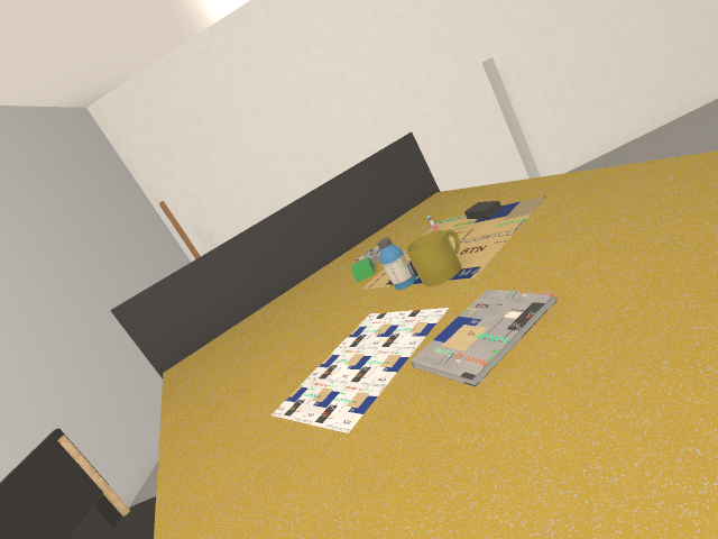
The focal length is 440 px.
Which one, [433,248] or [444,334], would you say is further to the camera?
[433,248]

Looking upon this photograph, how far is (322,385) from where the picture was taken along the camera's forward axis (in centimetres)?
76.9

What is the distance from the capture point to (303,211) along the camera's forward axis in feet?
4.83

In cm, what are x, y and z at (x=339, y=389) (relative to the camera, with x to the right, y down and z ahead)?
(-3.2, 19.6, 73.0)

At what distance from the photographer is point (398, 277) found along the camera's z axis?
0.97 metres

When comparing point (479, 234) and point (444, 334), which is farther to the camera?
point (479, 234)

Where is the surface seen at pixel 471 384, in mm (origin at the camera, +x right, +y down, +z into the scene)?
(144, 147, 570)

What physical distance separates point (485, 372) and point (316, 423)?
26.6 cm

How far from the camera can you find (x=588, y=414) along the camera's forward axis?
441 millimetres

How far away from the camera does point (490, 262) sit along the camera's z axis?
34.45 inches

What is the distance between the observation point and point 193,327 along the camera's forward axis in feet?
4.49

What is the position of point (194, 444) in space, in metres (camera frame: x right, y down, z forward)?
(-0.301, 0.320, 0.815)

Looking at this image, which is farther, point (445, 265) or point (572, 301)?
point (445, 265)

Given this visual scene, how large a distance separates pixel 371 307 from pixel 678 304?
576 millimetres

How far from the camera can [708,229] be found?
2.013ft

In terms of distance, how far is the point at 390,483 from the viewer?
0.49m

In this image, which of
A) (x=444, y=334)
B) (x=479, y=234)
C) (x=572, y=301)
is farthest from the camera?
(x=479, y=234)

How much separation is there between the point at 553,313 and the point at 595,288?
7.0 cm

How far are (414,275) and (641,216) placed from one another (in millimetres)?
436

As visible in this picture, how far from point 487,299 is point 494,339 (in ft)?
0.40

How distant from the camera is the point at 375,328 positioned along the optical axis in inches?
34.21

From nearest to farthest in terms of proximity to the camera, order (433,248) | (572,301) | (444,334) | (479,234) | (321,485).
(321,485), (572,301), (444,334), (433,248), (479,234)

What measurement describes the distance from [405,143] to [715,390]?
1336 millimetres
